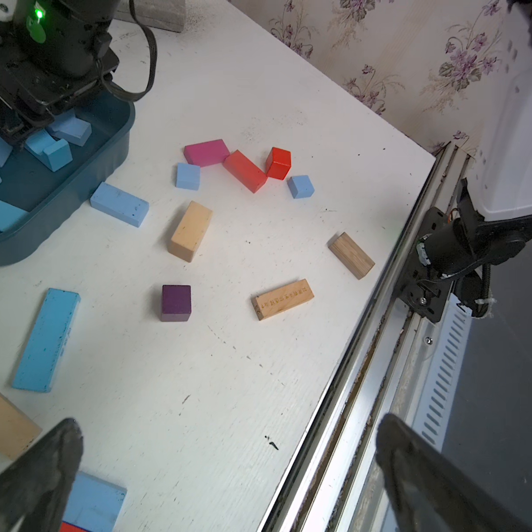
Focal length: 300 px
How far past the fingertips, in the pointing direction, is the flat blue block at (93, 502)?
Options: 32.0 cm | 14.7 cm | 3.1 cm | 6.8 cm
6.8 cm
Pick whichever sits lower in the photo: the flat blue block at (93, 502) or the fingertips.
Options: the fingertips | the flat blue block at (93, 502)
the flat blue block at (93, 502)
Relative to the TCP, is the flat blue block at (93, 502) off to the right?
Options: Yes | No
No
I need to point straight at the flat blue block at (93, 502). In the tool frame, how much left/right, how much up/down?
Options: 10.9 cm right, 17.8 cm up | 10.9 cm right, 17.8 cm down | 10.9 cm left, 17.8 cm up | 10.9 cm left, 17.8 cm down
10.9 cm left, 17.8 cm down
